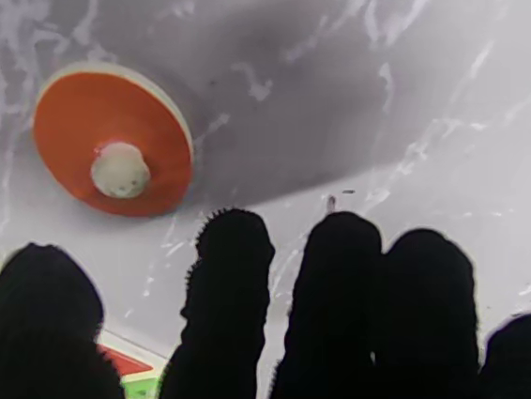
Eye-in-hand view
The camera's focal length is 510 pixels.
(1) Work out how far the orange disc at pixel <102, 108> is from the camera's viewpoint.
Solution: The depth is 11.5 centimeters.
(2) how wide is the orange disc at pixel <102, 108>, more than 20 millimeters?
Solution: yes
